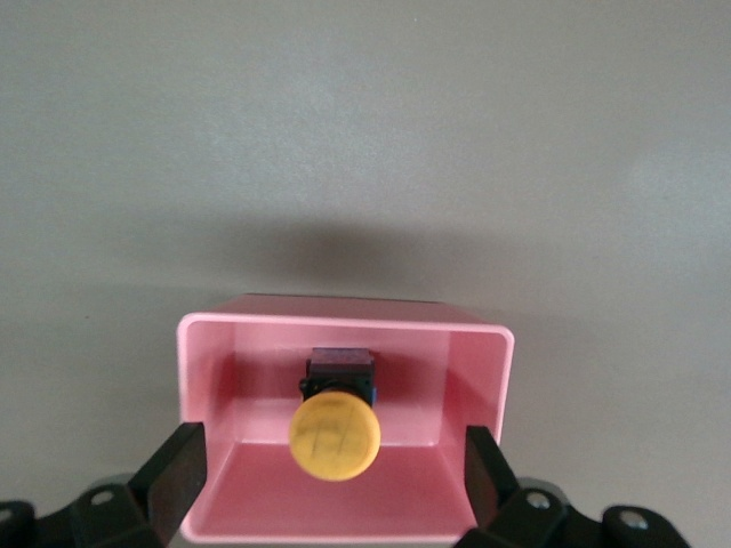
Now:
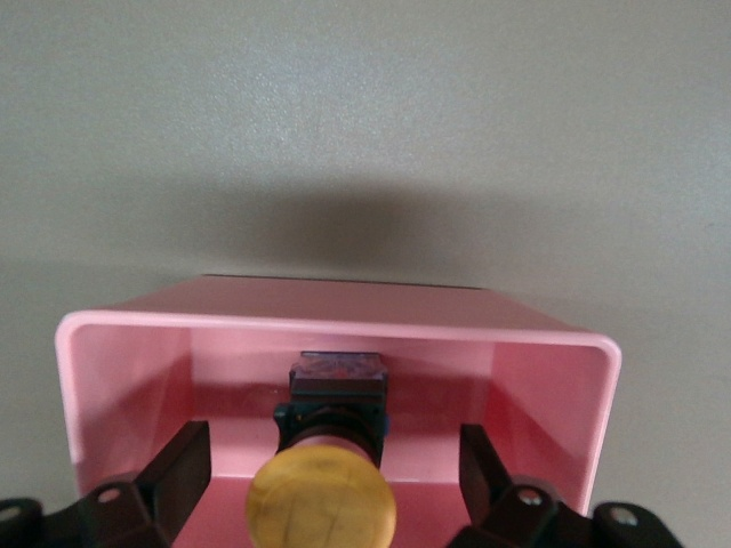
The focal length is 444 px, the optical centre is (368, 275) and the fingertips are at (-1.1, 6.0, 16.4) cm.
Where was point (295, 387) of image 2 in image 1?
[311, 369]
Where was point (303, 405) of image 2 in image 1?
[318, 379]
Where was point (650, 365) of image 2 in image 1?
[560, 357]
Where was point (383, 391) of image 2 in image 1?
[371, 370]
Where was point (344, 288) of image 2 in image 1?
[344, 301]
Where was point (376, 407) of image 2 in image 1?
[367, 380]
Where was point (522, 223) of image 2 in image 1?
[466, 253]
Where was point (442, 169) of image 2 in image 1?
[410, 211]
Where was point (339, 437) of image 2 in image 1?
[344, 392]
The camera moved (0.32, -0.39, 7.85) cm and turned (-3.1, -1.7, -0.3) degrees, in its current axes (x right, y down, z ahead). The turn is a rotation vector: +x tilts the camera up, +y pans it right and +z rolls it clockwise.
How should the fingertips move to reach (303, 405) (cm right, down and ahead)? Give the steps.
Same point in image 1: (318, 379)
Lens distortion: small
Without the rotation = (318, 379) rotated by (3.1, 1.7, 0.3) degrees = (331, 353)
Parallax in y = 353 - 405 = -52 px
Pixels from centre = 353 - 275 = 78 px
Depth = (focal length * move down - pixels from centre * move ahead) / parallax = (444 * (-0.39) - 78 * 7.85) / (-52) = (-173.16 - 612.3) / (-52) = -785.46 / (-52) = 15.1 cm
Right of the camera = (x - centre x) * depth / focal length = (303 - 368) * 15.1 / 444 = -2.2 cm
Down from the camera = (y - centre y) * depth / focal length = (405 - 275) * 15.1 / 444 = 4.4 cm
From the fingertips = (right, down, depth) - fingertips = (-2.2, 4.4, 15.1) - (-1.1, 6.0, 16.4) = (-1.1, -1.6, -1.3) cm
Between the fingers? maybe
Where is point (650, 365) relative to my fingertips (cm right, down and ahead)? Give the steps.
Same point in image 1: (560, 357)
Lens distortion: small
Without the rotation = (560, 357) rotated by (3.1, 1.7, 0.3) degrees = (574, 334)
Parallax in x = 574 - 650 = -76 px
Pixels from centre = 574 - 368 = 206 px
Depth = (focal length * move right - pixels from centre * move ahead) / parallax = (444 * 0.32 - 206 * 7.85) / (-76) = (142.08 - 1617.1) / (-76) = -1475.02 / (-76) = 19.4 cm
Right of the camera ≈ 12.5 cm
Down from the camera ≈ 4.0 cm
From the fingertips = (right, down, depth) - fingertips = (12.5, 4.0, 19.4) - (-1.1, 6.0, 16.4) = (13.6, -2.0, 3.0) cm
Between the fingers? no
